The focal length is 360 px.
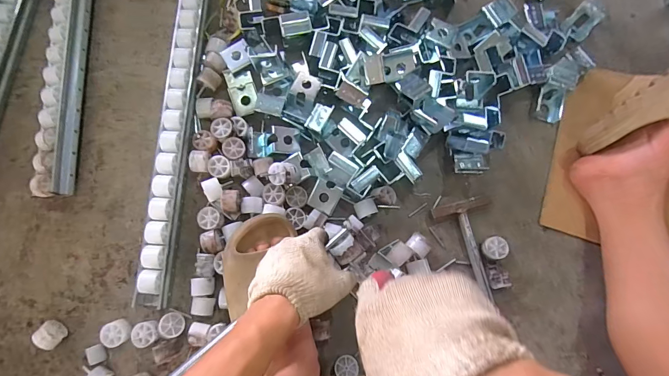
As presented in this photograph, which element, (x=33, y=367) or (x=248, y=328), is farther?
(x=33, y=367)

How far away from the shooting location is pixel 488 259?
0.576m

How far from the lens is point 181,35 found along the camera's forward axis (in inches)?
23.56

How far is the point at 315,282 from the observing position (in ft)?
1.285

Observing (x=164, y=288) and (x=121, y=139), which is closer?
(x=164, y=288)

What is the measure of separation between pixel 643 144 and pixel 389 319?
0.547 m

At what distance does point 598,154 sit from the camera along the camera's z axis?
583 millimetres

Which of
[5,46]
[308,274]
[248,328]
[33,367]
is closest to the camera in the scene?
[248,328]

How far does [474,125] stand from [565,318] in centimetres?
33.2

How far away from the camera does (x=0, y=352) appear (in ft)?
1.698

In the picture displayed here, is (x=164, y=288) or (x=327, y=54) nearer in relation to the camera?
(x=164, y=288)

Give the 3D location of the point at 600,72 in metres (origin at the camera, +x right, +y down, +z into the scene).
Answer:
(0.458, -0.198, 0.642)

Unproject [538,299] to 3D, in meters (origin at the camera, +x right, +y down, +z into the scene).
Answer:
(0.318, 0.175, 0.570)

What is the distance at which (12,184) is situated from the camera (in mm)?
571

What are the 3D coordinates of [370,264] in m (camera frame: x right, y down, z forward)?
(0.056, 0.120, 0.566)

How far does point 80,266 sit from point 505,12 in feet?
2.692

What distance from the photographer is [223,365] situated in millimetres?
307

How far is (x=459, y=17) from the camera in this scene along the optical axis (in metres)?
0.680

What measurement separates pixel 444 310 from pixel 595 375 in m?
0.512

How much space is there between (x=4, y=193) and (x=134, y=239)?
223mm

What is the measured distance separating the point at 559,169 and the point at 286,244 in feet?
1.580

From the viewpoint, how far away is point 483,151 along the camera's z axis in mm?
581

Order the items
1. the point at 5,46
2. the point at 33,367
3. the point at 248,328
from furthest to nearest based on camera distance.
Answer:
the point at 5,46 > the point at 33,367 > the point at 248,328
